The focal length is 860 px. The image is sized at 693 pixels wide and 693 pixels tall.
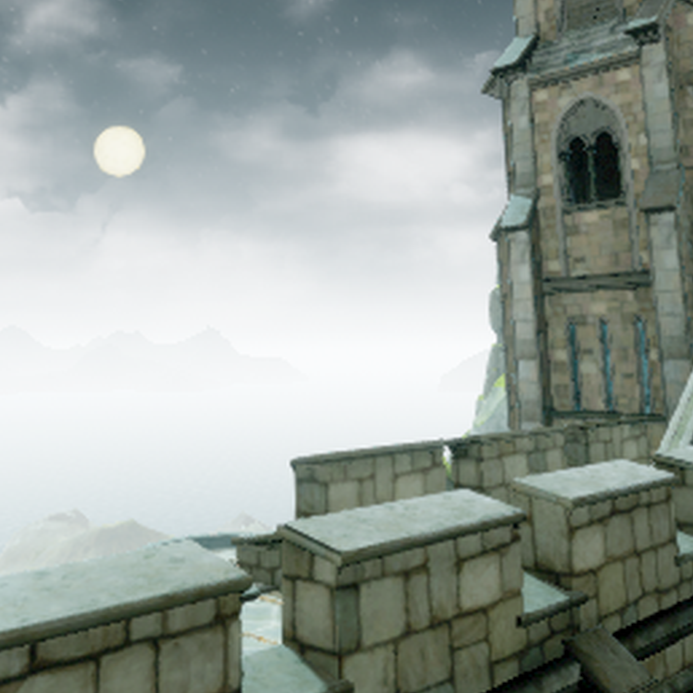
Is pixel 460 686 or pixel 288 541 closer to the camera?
pixel 288 541

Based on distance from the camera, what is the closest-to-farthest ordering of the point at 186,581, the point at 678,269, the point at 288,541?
the point at 186,581 < the point at 288,541 < the point at 678,269

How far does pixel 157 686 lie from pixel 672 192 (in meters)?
20.2

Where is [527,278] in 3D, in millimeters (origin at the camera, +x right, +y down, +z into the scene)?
(5075, -2162, 25047)

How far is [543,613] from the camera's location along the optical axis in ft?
25.7

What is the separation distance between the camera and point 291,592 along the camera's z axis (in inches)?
253

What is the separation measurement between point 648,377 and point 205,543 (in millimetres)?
42970

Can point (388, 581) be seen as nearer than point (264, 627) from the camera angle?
Yes

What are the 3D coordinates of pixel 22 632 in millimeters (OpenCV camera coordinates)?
(-1605, 1354, 4421)

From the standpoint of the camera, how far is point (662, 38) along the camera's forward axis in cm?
2238

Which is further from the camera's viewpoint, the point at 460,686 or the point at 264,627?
the point at 264,627

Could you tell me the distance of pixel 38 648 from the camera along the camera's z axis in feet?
14.9

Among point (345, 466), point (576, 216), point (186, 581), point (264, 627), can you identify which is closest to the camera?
point (186, 581)

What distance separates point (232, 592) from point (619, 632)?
473cm

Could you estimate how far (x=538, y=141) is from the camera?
82.6 ft

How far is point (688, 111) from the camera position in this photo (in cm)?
2274

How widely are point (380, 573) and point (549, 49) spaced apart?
881 inches

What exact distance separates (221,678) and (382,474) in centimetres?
642

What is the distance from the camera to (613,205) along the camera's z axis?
77.8 ft

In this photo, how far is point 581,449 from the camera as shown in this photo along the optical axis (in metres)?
15.7

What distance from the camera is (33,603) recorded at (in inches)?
185

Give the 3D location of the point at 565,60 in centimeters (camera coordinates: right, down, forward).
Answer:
(631, -841, 2443)

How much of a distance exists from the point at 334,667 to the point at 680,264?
60.6ft
